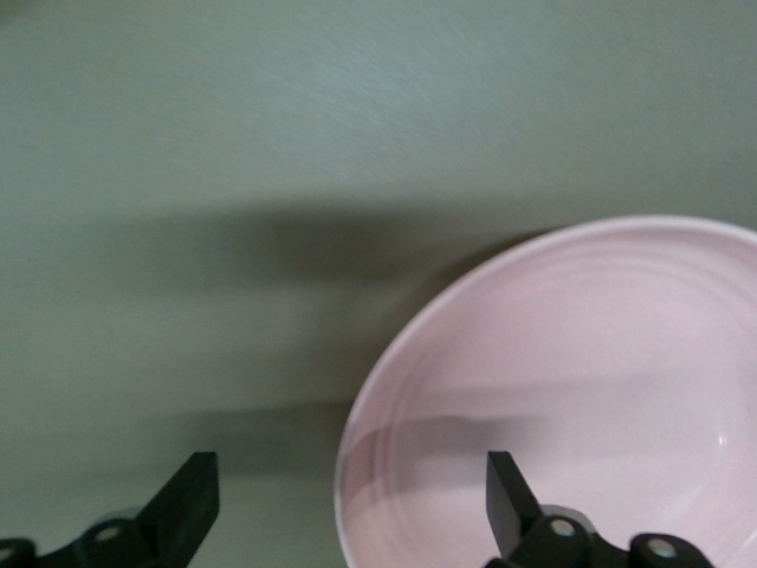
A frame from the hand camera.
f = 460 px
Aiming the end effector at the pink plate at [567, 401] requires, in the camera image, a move up.
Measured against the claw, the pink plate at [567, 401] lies right.
